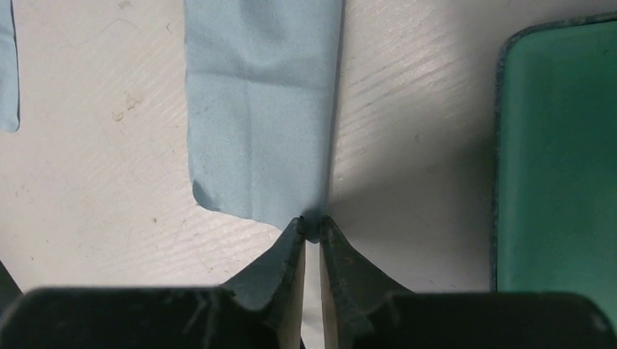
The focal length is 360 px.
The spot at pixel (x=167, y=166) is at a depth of 17.8 cm.
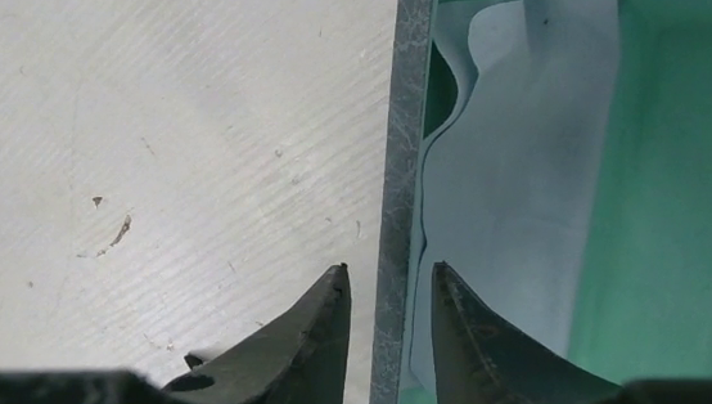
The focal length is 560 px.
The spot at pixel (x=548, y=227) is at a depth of 17.4 cm.
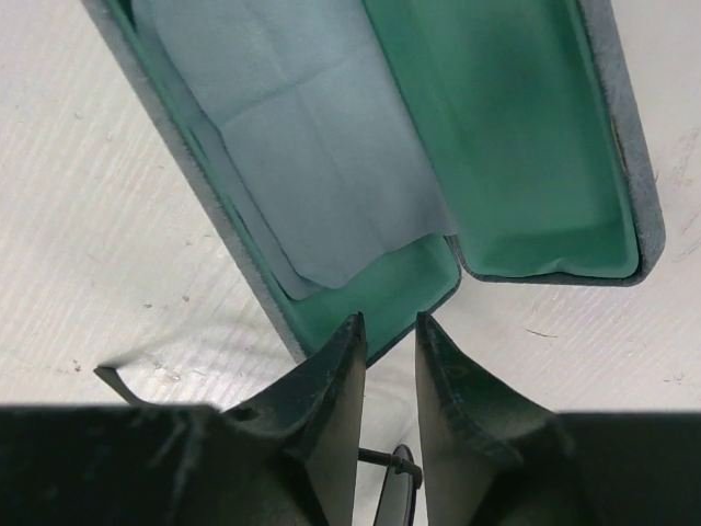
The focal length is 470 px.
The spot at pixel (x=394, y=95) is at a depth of 16.1 cm.
